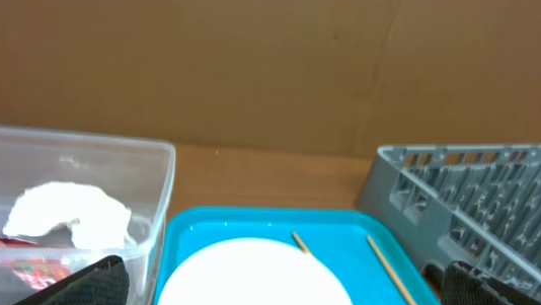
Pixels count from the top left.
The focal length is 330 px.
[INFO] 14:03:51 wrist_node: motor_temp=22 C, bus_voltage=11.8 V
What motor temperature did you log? 22 C
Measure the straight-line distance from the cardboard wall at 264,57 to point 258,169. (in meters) 0.199 metres.
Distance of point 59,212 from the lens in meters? 0.350 metres.
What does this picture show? It shows a clear bin, a blue tray with a round white object and thin sticks, and a grey basket against a brown background, seen from between two dark gripper tips.
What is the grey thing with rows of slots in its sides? A plastic basket
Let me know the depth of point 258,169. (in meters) 0.590 metres.
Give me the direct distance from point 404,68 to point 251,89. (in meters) 0.300 metres.
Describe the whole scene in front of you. Several containers sit in front of a plain brown wall: a clear plastic bin on the left, a blue tray in the middle and a grey slotted basket on the right. The clear bin holds something white and crumpled along with some red items, and a round white object and thin tan sticks are at the blue tray. Dark gripper tips show at the bottom corners.
